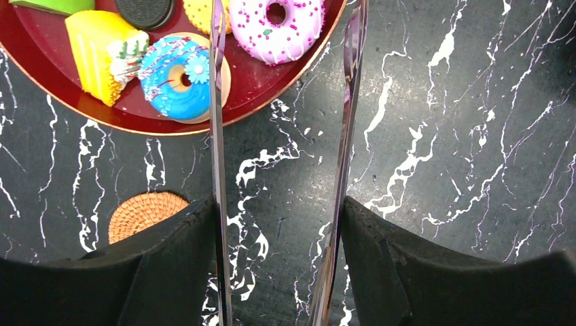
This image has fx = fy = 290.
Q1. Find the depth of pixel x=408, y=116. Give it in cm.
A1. 24.8

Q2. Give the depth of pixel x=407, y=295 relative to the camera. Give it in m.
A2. 0.069

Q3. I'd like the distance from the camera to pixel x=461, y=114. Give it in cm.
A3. 24.5

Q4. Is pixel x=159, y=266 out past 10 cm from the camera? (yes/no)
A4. no

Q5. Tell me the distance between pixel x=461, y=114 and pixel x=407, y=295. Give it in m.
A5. 0.227

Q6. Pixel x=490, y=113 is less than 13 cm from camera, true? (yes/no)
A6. no

